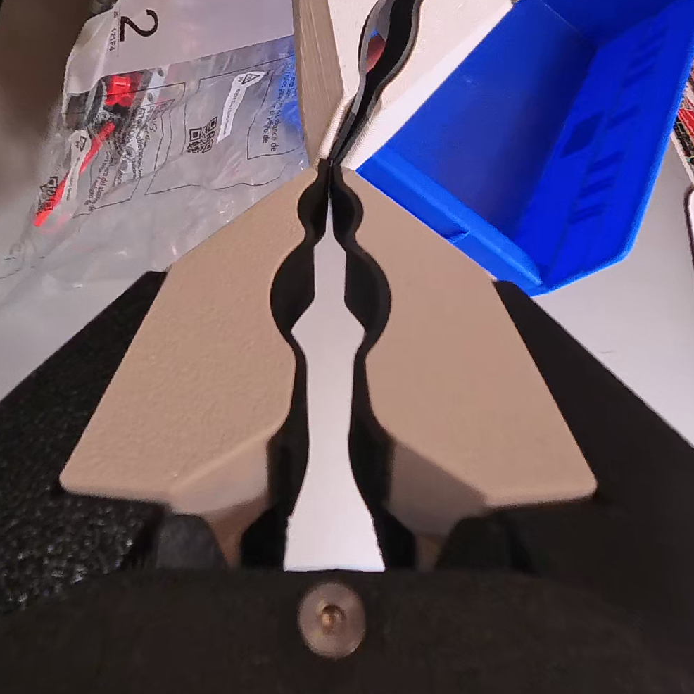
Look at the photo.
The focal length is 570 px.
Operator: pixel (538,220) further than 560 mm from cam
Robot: No
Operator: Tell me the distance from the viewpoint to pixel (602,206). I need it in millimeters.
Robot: 347 mm
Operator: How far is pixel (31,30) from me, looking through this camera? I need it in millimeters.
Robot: 294 mm
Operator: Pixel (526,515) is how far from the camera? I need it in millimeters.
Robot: 68 mm
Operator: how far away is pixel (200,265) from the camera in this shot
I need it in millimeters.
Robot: 97 mm
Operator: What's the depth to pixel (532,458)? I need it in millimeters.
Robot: 72 mm
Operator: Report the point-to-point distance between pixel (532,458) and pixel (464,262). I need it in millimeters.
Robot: 38 mm
